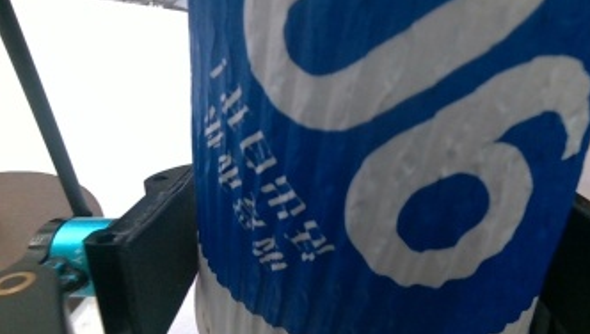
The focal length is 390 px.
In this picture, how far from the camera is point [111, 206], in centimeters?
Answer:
Roughly 20.5 cm.
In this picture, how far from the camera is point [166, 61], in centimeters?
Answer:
Roughly 36.3 cm.
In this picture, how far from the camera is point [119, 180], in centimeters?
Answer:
Roughly 22.3 cm.
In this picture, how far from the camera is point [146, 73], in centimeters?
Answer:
Roughly 33.7 cm.
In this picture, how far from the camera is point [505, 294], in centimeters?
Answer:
Roughly 5.1 cm.
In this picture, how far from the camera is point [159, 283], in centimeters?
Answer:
Roughly 6.8 cm.
